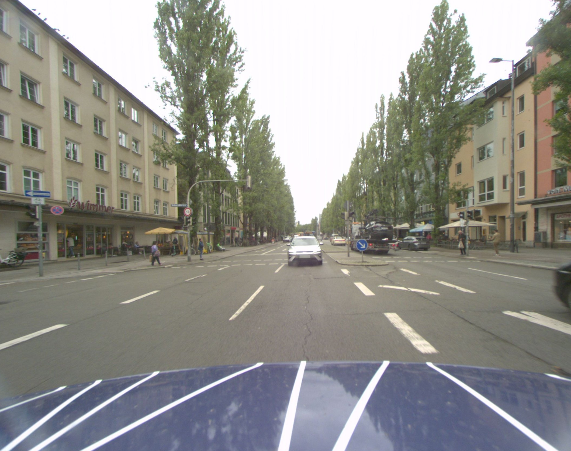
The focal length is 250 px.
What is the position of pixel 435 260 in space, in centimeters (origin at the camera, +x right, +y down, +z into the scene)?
(926, 216, 1423)

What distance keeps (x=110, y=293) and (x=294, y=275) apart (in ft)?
20.4

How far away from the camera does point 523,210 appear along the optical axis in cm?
2198

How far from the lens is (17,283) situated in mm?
11018

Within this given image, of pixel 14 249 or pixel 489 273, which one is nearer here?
pixel 489 273

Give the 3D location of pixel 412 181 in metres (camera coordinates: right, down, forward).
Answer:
(18.73, -6.28, 34.75)

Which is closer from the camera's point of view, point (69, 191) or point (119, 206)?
point (69, 191)

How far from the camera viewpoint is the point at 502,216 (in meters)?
25.0

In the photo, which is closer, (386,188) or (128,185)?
(128,185)

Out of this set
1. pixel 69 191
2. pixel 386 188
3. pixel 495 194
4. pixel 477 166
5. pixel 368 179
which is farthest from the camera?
pixel 368 179

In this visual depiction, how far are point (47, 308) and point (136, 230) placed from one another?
21.5 meters

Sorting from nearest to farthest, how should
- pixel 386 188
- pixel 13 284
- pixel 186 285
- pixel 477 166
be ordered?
1. pixel 186 285
2. pixel 13 284
3. pixel 477 166
4. pixel 386 188

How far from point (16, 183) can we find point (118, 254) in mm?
9100

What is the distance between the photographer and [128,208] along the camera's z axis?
1010 inches

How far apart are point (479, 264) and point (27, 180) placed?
27684 mm

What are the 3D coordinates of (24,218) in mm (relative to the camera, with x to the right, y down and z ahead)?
(-15872, -378, 16469)

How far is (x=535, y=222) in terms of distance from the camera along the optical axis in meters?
20.7

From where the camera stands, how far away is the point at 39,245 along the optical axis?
17.4 meters

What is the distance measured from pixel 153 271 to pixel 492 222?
33.8 meters

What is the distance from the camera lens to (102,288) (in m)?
9.33

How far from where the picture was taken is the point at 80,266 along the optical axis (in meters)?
16.3

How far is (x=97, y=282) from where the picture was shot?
1062 centimetres

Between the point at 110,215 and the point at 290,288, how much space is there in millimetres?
19893
